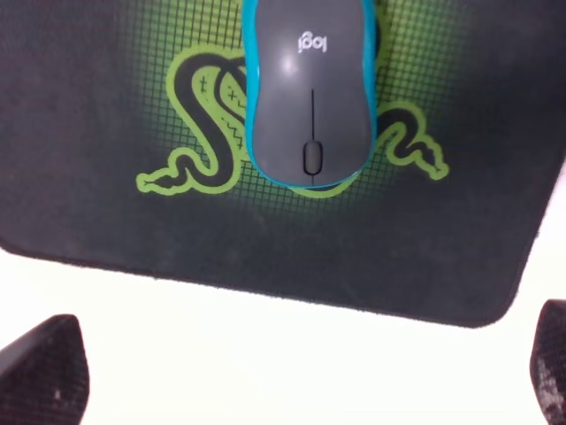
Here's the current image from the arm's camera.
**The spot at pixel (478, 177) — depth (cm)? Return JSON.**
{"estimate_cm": 26.7}

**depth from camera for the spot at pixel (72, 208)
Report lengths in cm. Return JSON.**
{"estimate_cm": 26.7}

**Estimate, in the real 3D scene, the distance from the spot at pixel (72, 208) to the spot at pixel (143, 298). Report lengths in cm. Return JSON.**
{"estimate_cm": 5.9}

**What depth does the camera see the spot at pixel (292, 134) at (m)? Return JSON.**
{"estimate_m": 0.223}

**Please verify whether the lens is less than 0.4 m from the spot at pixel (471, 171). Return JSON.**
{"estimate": true}

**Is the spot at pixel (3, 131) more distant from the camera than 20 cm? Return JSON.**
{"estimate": true}

